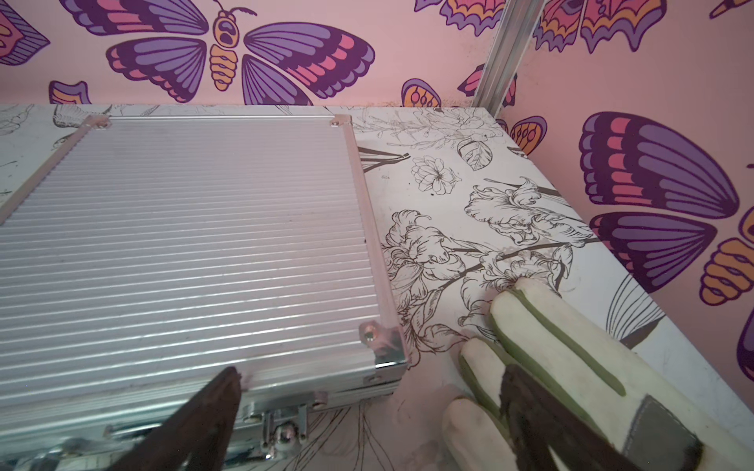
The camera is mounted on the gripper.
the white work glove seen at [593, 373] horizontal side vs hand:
right
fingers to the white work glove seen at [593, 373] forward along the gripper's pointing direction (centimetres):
5.2
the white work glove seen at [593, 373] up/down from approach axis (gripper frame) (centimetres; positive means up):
-6.4
